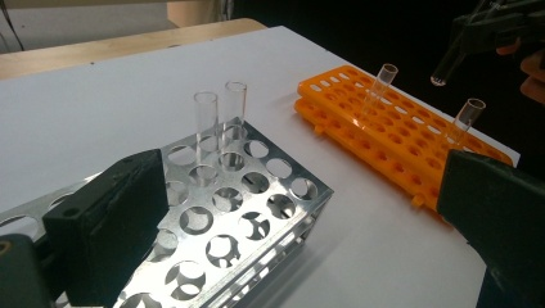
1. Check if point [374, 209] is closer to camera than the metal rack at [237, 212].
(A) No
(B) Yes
A
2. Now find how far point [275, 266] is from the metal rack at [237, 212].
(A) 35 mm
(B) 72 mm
B
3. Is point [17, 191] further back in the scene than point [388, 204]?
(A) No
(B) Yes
A
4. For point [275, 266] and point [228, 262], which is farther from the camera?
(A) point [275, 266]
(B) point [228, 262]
A
